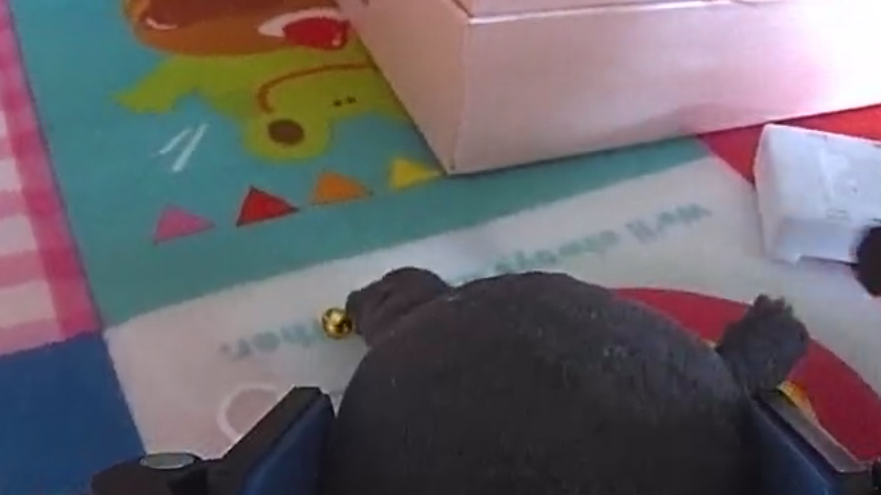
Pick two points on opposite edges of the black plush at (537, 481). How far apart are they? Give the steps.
True size ≈ 5.5 cm
Opposite edges: (322, 488), (750, 476)
Size in pixels = √((750 - 322)² + (488 - 476)²) = 428 px
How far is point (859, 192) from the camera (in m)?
0.276
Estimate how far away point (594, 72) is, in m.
0.285
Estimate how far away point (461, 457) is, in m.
0.115
